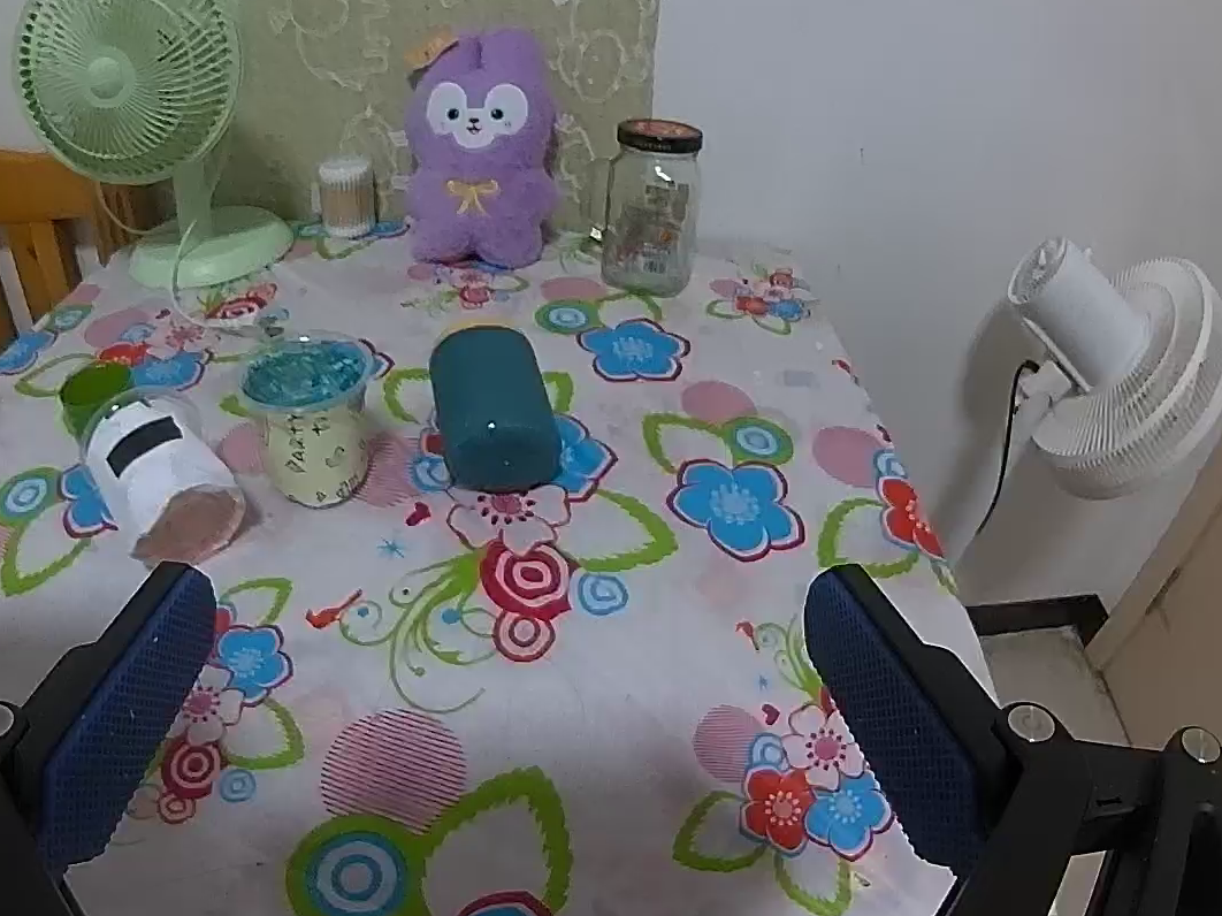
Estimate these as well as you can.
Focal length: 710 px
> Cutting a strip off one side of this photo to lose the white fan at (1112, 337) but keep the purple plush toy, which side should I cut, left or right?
Right.
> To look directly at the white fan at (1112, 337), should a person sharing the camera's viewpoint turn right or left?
Right.
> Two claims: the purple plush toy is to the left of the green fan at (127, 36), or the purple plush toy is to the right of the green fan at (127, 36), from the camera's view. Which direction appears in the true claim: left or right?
Right.
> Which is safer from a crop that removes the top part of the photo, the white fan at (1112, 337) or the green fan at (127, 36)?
The white fan.
